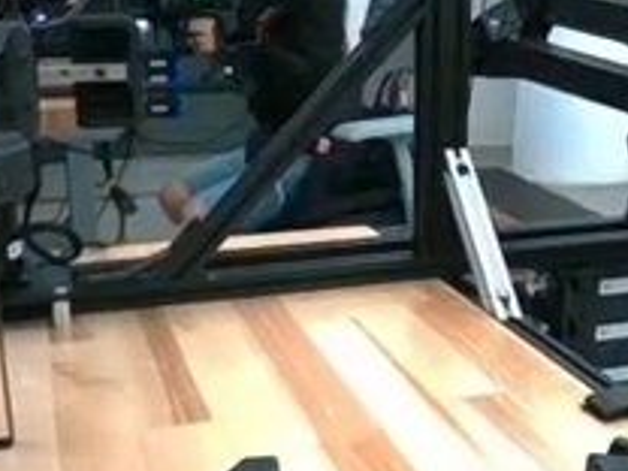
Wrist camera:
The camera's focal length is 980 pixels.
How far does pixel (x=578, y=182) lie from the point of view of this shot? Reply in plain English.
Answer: The z-distance from the camera to pixel (x=578, y=182) is 5.175 m.
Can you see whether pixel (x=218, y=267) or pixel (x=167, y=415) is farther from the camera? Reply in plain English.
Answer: Comparing pixel (x=167, y=415) and pixel (x=218, y=267), the more distant object is pixel (x=218, y=267).
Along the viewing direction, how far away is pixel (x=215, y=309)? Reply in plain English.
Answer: The camera is separated from pixel (x=215, y=309) by 0.760 m.
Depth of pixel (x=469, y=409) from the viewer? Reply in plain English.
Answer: Pixel (x=469, y=409) is at a depth of 0.577 m.
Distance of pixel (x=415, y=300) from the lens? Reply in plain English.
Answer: The distance between the lens and pixel (x=415, y=300) is 0.779 m.
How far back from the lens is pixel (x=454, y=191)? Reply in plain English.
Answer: The z-distance from the camera to pixel (x=454, y=191) is 0.804 m.
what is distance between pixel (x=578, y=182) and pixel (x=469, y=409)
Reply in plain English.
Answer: Going straight from pixel (x=578, y=182) to pixel (x=469, y=409) covers 4.794 m.
